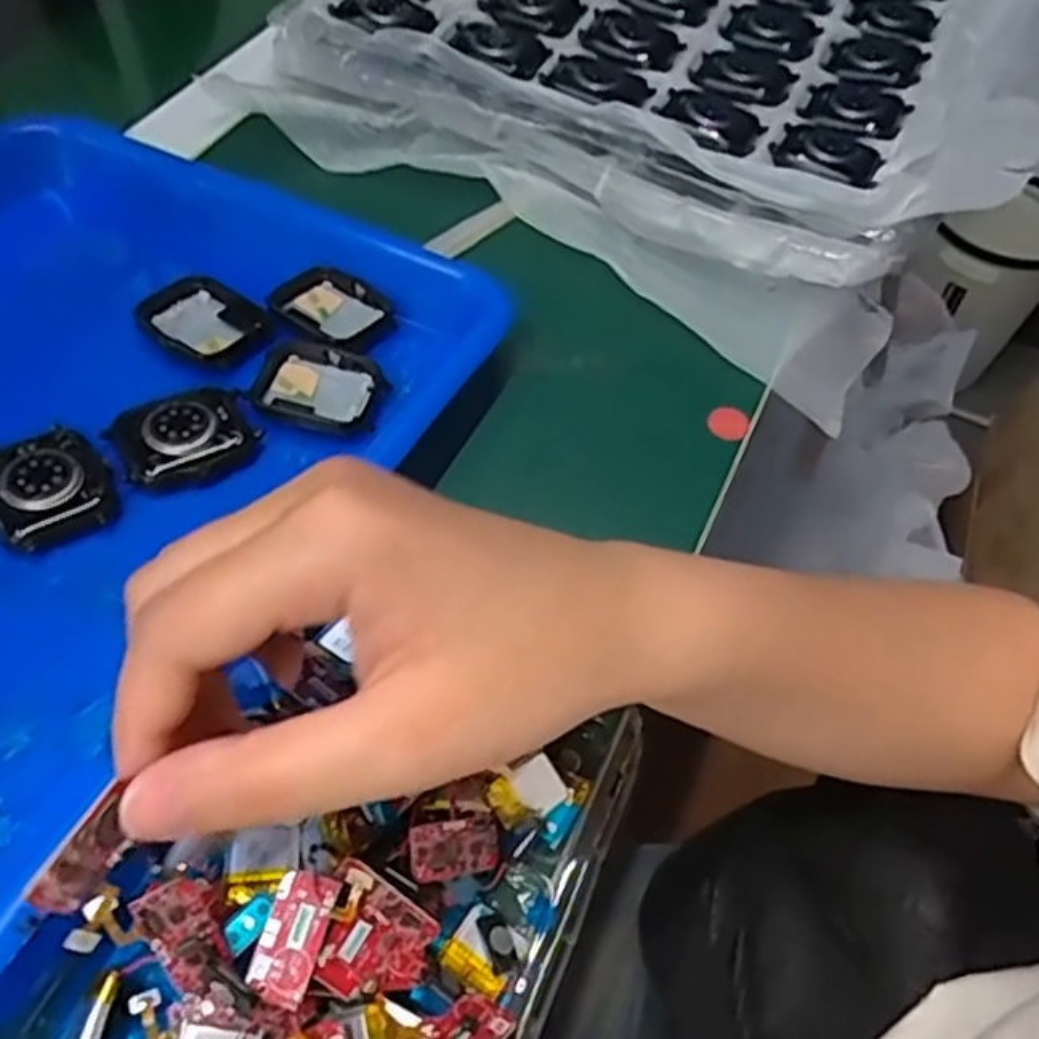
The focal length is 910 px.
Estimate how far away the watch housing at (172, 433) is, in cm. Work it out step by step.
Opposite edges: (126, 473), (261, 431)
Actual span ~ 4.9 cm
Span in the image = sqrt((261 - 126)**2 + (473 - 431)**2) = 141 px
Depth = focal length * actual span / span in the image = 910 * 4.9 / 141 = 31.6 cm
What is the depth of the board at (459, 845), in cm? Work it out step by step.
Opposite edges: (407, 849), (500, 850)
Actual span ~ 2.5 cm
Span in the image = sqrt((500 - 407)**2 + (850 - 849)**2) = 93 px
Depth = focal length * actual span / span in the image = 910 * 2.5 / 93 = 24.5 cm
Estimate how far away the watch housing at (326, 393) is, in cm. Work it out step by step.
Opposite edges: (261, 371), (379, 405)
Actual span ~ 4.5 cm
Span in the image = sqrt((379 - 261)**2 + (405 - 371)**2) = 123 px
Depth = focal length * actual span / span in the image = 910 * 4.5 / 123 = 33.3 cm
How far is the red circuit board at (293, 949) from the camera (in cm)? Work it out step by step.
Opposite edges: (315, 873), (269, 1005)
Actual span ~ 3.4 cm
Span in the image = sqrt((315 - 269)**2 + (1005 - 873)**2) = 140 px
Depth = focal length * actual span / span in the image = 910 * 3.4 / 140 = 22.1 cm
